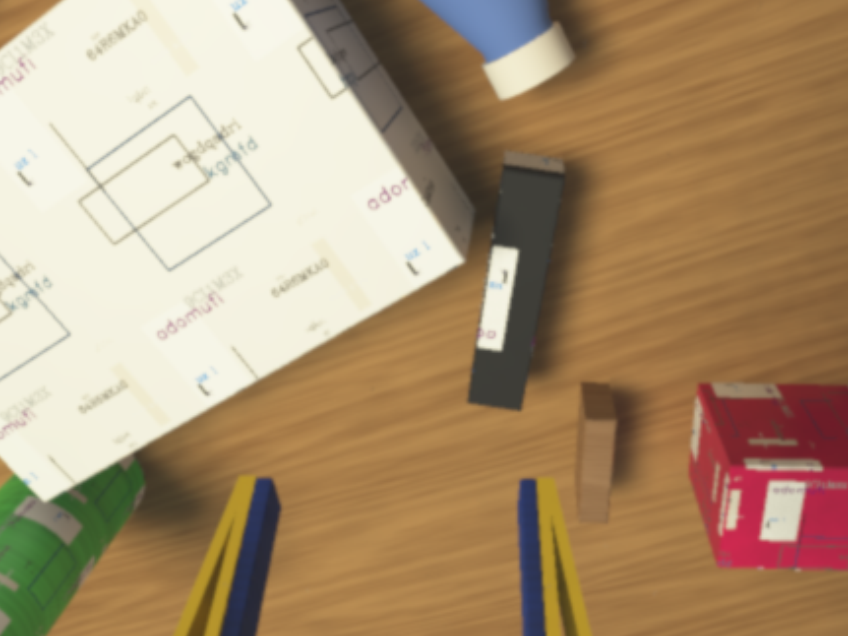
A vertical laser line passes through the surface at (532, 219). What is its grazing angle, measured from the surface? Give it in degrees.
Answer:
90
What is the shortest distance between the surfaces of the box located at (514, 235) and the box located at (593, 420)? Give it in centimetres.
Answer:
2.6
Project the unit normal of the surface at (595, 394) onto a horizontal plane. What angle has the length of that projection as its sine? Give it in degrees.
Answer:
90
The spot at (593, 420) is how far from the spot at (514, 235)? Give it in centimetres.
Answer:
8.6
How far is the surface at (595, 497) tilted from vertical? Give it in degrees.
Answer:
90
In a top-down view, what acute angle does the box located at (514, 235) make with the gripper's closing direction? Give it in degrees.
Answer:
83
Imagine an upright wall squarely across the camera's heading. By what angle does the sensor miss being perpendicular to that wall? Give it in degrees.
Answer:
26
